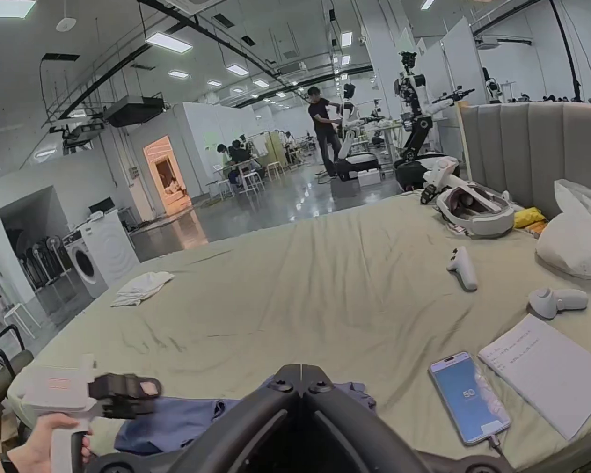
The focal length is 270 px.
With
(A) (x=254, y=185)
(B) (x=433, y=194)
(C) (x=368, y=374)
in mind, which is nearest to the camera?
(C) (x=368, y=374)

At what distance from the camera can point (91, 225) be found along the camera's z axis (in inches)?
90.62

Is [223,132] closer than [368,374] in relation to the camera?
No

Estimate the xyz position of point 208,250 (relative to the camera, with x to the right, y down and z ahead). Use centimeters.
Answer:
(-42.6, 6.6, 126.3)

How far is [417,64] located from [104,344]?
10.923 ft

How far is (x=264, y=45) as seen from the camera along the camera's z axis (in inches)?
270.61

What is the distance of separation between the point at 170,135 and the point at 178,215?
2.420 meters

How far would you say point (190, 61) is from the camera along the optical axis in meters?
6.248

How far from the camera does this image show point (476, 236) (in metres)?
0.645

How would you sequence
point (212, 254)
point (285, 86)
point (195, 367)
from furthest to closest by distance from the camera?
point (285, 86) → point (212, 254) → point (195, 367)

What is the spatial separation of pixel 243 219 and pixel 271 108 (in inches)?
186.61

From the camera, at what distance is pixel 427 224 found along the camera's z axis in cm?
81.1

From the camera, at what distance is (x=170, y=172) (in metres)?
7.198

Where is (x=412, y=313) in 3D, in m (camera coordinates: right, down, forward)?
(0.231, 0.149, 0.475)

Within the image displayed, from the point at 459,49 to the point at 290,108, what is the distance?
5687 millimetres

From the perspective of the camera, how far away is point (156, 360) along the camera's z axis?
55.1 cm

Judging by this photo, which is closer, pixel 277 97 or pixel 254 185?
pixel 254 185

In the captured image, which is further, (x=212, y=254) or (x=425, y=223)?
(x=212, y=254)

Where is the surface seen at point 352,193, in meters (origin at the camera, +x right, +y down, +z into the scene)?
(0.747, -0.571, 3.419)

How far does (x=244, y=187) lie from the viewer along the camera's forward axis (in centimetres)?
606.9

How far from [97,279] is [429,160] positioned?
3817 mm

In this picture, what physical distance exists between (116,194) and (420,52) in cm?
843.6

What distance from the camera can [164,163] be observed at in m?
7.121
